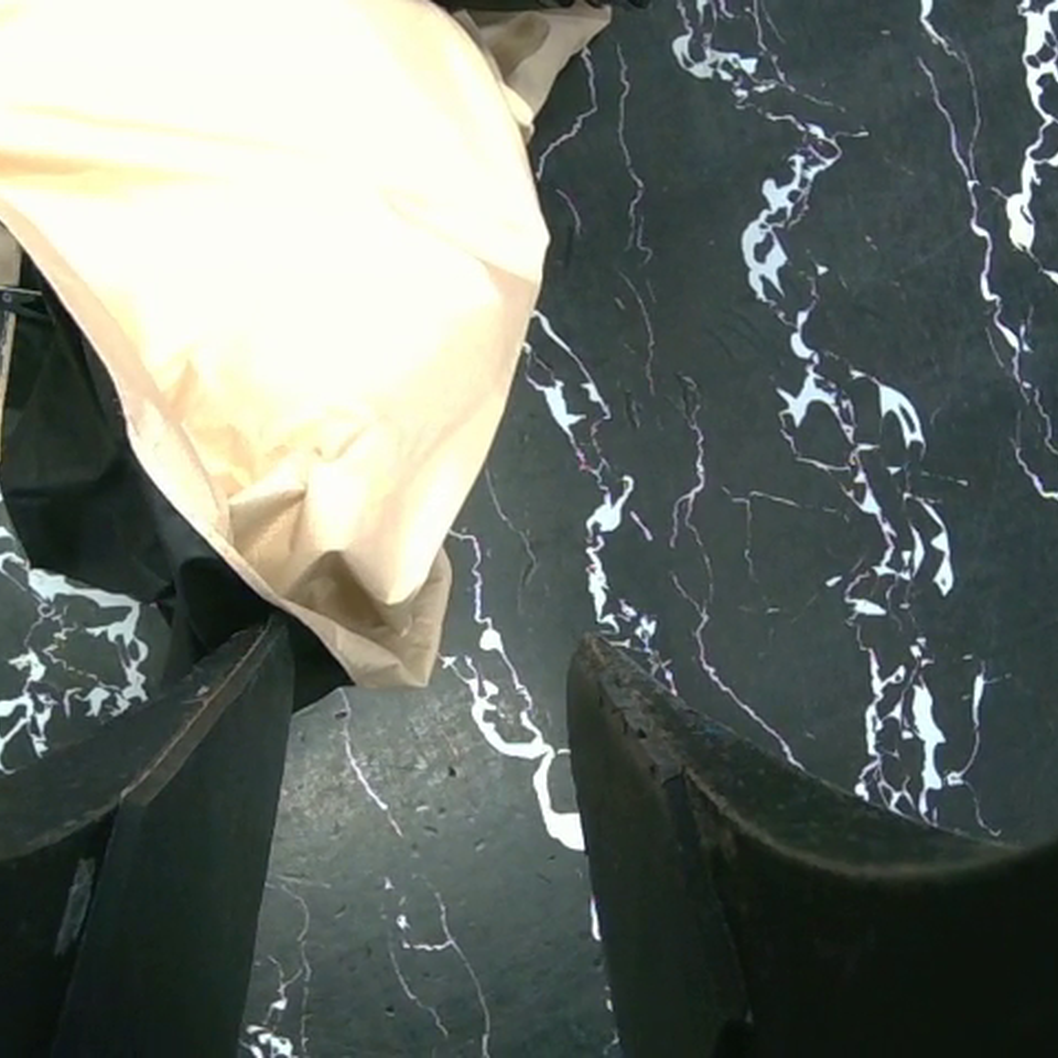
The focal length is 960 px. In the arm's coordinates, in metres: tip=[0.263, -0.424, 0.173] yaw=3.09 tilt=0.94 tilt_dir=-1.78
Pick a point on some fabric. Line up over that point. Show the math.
Fabric: pixel (276, 225)
Going straight down, the gripper lands at: (403, 645)
Error right in the picture ≈ -0.022 m
Error up in the picture ≈ 0.074 m
Picture right, in the arm's axes = (cos(yaw), sin(yaw)) = (cos(3.09), sin(3.09)) = (-0.999, 0.052)
Picture up, in the arm's axes = (-sin(yaw), cos(yaw)) = (-0.052, -0.999)
Move = error right · picture right + error up · picture up = -0.022 · (-0.999, 0.052) + 0.074 · (-0.052, -0.999) = (0.018, -0.075) m
Goal = tip + move = (0.263, -0.424) + (0.018, -0.075) = (0.281, -0.499) m
Length of the move = √(0.018² + (-0.075)²) = 0.077 m
Already lined up (within 0.02 m)? 0.077 ≥ 0.02, so no
